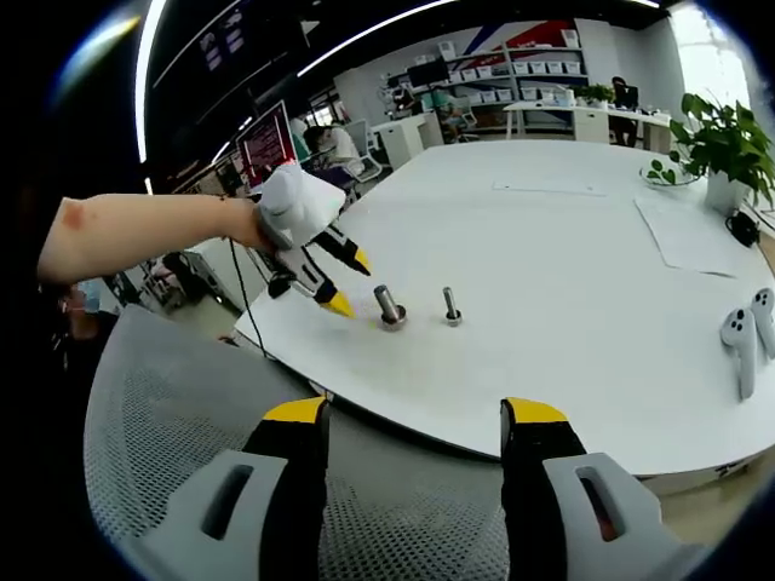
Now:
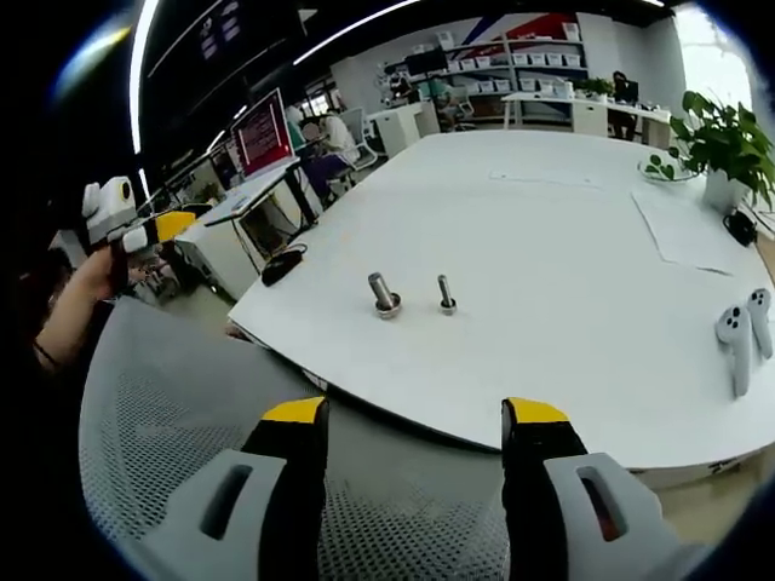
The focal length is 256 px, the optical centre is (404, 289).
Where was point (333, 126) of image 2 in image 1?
[338, 137]
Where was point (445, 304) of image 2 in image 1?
[450, 316]
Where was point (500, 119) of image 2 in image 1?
[503, 129]
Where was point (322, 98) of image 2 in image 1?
[326, 110]
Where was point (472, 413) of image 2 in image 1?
[478, 423]
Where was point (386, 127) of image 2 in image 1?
[390, 139]
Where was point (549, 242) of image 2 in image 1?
[553, 252]
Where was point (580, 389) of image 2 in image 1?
[586, 397]
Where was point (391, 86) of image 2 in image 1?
[394, 98]
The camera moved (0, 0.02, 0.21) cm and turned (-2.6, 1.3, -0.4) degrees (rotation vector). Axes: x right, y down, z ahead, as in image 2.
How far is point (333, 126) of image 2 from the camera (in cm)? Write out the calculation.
Match in image 1: (338, 137)
Lens distortion: too large to triangulate
Depth ≈ 197.2 cm
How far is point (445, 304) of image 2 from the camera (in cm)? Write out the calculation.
Match in image 1: (450, 316)
Lens distortion: small
With the camera's turn undone = (450, 316) rotated by (2.6, -1.3, 0.4) degrees = (444, 305)
Disparity in x = 444 − 445 = -1 px, too small to triangulate
Depth ≈ 32.9 cm
